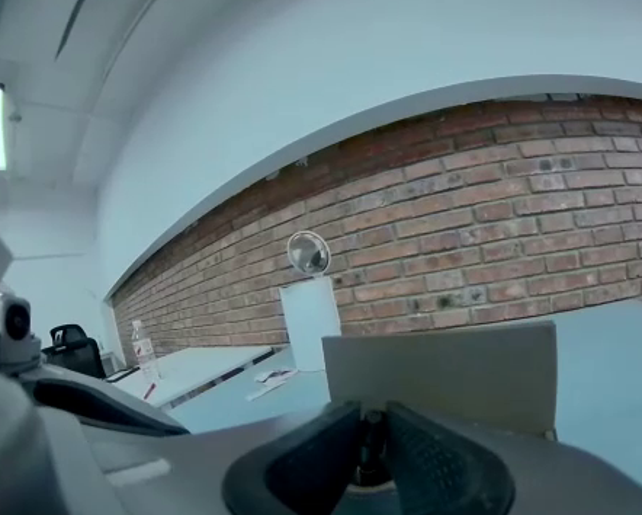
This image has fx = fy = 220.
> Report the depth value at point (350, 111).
Close to 58.9 centimetres.
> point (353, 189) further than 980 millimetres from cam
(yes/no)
no
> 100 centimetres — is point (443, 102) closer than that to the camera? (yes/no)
yes
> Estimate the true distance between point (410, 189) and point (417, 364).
Around 61.2 centimetres, point to point.
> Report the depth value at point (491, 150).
Somewhere near 49.7 centimetres.
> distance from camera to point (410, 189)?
Roughly 62.1 centimetres.
